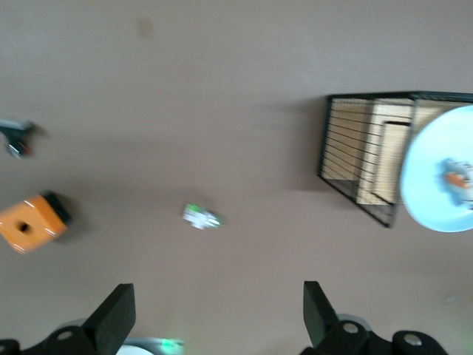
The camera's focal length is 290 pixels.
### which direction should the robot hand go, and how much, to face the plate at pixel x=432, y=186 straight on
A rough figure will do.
Right: 29 centimeters, then up: 3 centimeters.

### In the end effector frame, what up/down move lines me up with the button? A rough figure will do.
Up: 5 centimeters.

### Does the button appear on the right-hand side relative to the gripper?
Yes.

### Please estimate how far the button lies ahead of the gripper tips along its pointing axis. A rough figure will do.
Around 23 centimeters.

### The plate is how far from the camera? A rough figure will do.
Around 41 centimeters.

